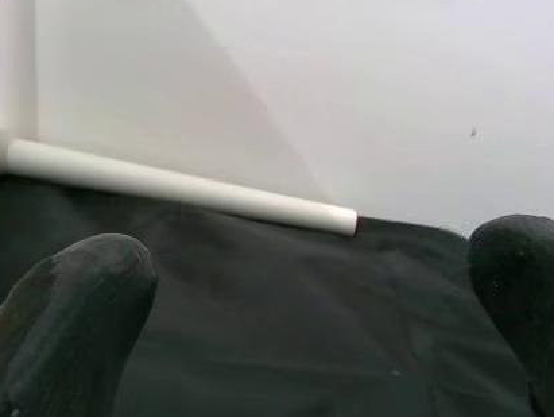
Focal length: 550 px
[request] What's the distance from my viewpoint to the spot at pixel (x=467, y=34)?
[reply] 54.5 centimetres.
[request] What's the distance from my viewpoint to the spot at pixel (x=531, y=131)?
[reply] 55.6 centimetres.
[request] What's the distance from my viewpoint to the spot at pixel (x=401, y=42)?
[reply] 55.2 centimetres.
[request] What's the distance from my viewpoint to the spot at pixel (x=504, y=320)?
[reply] 9.3 centimetres.
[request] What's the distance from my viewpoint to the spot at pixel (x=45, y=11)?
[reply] 57.2 centimetres.
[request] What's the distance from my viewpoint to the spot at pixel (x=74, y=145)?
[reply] 60.3 centimetres.
